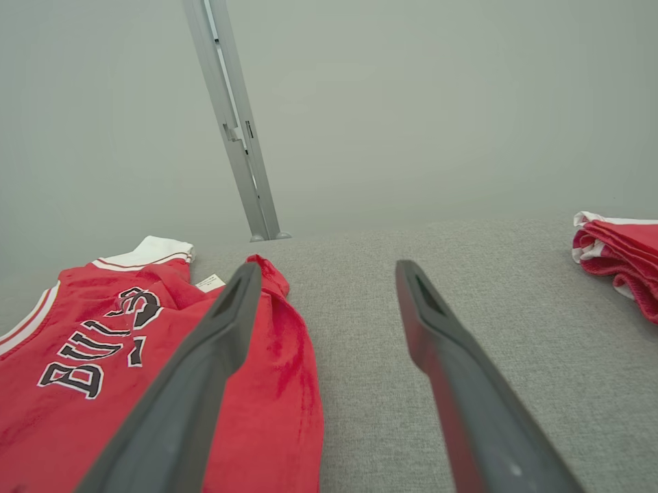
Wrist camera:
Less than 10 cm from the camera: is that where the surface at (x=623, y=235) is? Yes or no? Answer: No.
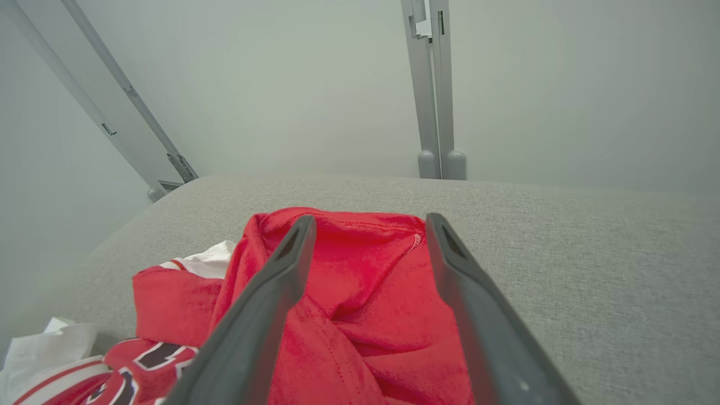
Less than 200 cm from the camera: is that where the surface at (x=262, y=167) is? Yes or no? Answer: Yes.
